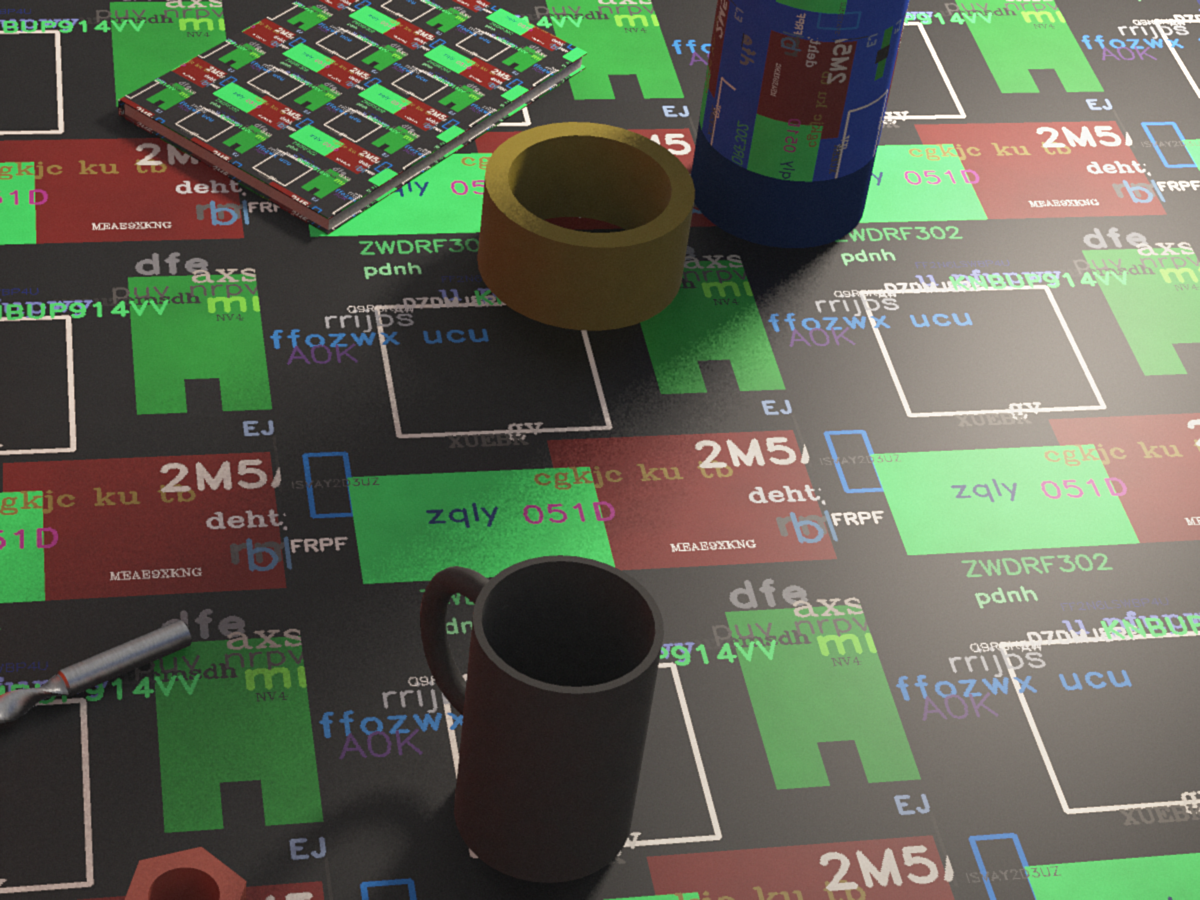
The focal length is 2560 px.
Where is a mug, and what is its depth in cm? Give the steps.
Pixel: (538, 736)
Edges: (534, 558), (570, 880)
Apparent size = sqrt((570 - 534)^2 + (880 - 558)^2) = 324 px
True size: about 12.1 cm
Depth = focal length * true size / apparent size = 2560 * 12.1 / 324 = 95.6 cm
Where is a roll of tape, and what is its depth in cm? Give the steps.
Pixel: (578, 262)
Edges: (481, 214), (687, 238)
Apparent size = sqrt((687 - 481)^2 + (238 - 214)^2) = 207 px
True size: about 9.5 cm
Depth = focal length * true size / apparent size = 2560 * 9.5 / 207 = 117.5 cm
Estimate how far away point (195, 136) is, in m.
1.239
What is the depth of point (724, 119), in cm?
120.9
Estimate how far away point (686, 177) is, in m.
1.190
